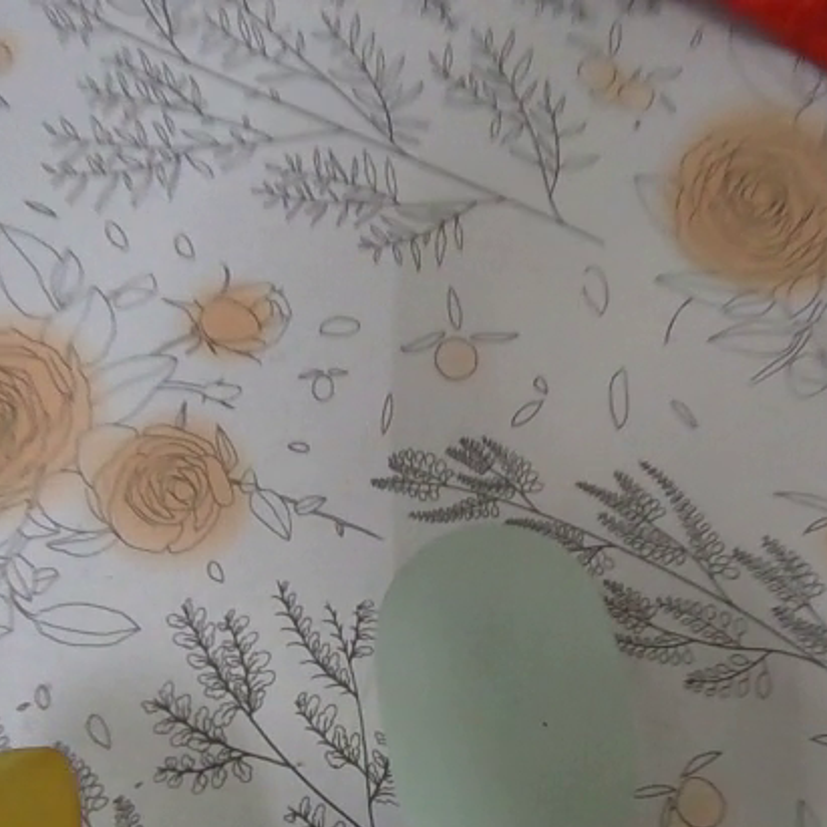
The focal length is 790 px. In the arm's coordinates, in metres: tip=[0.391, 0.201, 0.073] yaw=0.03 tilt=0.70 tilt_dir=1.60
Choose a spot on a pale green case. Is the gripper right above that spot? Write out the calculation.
Pale green case: at (504, 695)
Spot straight below the gripper: (463, 747)
Gap right in the image ≈ 0.008 m
Gap up in the image ≈ 0.009 m
Image right, in the arm's axes = (cos(yaw), sin(yaw)) = (cos(0.03), sin(0.03)) = (1.000, 0.030)
Image up, in the arm's axes = (-sin(yaw), cos(yaw)) = (-0.030, 1.000)
Move = gap right * image right + gap up * image up = 0.008 * (1.000, 0.030) + 0.009 * (-0.030, 1.000) = (0.008, 0.009) m
Goal = tip + move = (0.391, 0.201) + (0.008, 0.009) = (0.399, 0.210) m
Length of the move = sqrt(0.008^2 + 0.009^2) = 0.012 m
Lined up (within 0.02 m)? 0.012 < 0.02, so yes
